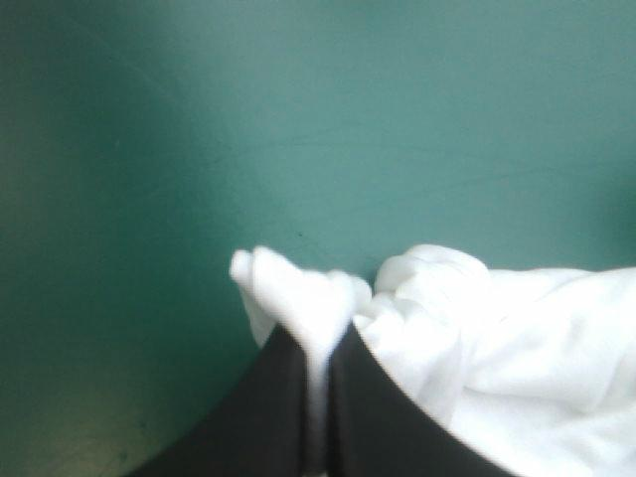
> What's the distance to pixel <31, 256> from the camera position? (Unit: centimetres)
23.5
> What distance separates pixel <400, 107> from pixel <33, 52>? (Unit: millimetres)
196
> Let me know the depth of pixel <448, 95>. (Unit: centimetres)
26.2
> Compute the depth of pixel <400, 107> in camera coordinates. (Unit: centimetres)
26.0
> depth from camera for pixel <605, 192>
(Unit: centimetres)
25.2
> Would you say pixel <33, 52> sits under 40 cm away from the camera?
yep
